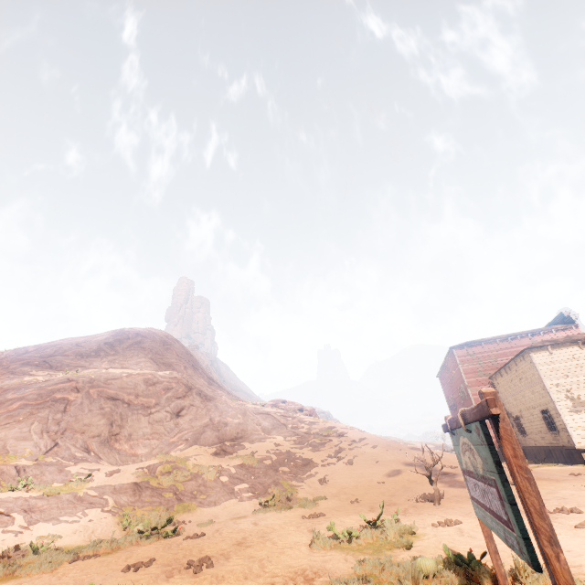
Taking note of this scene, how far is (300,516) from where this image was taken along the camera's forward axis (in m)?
10.8

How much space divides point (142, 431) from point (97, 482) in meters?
8.14

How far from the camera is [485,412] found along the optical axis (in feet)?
8.40

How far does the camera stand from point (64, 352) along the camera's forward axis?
3422 cm

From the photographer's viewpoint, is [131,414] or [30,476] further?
[131,414]

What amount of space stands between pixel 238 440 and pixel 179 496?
787cm

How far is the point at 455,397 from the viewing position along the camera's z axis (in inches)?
1464

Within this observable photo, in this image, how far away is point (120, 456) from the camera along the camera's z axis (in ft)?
62.5

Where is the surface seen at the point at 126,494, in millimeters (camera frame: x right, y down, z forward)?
(-7515, 9171, 13250)

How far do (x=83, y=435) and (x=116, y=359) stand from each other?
1874 cm

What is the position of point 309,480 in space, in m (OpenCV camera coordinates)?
(0.97, 10.77, 16.77)

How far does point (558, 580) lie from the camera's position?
2.09 metres

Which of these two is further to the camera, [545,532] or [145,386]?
[145,386]

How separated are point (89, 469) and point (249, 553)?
1315cm

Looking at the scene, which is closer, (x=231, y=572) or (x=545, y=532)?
(x=545, y=532)

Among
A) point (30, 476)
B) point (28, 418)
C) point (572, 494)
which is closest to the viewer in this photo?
point (572, 494)

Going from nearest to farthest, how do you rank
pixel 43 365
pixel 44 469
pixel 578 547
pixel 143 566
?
pixel 578 547
pixel 143 566
pixel 44 469
pixel 43 365

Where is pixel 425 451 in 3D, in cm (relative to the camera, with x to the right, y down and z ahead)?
(926, 1104, 2036)

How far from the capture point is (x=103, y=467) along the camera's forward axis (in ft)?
52.2

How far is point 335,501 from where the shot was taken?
13266 mm

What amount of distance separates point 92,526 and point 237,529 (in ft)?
19.1

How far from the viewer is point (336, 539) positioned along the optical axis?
7309 millimetres

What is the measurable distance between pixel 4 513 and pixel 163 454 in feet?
23.9
